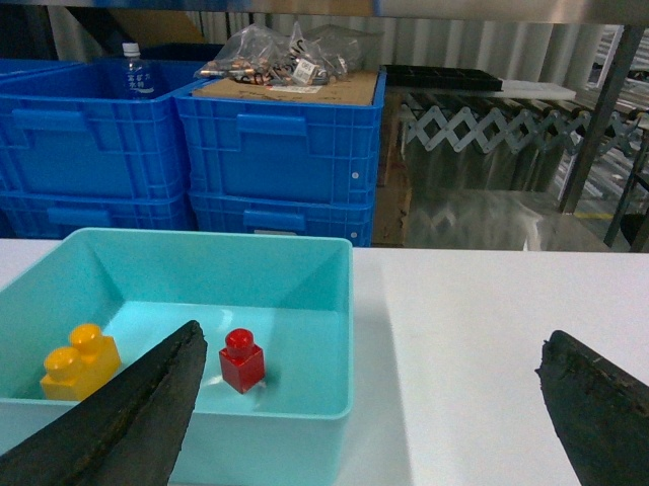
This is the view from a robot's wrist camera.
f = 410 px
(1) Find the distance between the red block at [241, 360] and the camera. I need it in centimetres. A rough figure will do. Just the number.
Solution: 38
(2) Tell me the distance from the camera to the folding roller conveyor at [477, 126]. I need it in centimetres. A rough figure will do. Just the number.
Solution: 148
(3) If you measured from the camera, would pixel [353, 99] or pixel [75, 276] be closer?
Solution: pixel [75, 276]
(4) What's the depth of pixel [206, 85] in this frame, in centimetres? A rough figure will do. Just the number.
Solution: 70
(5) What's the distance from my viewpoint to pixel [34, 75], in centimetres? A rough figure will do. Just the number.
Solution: 75
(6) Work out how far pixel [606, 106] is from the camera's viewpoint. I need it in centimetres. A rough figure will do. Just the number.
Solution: 120
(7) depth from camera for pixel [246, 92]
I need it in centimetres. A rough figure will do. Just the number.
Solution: 70
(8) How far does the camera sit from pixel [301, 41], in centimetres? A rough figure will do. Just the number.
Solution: 78
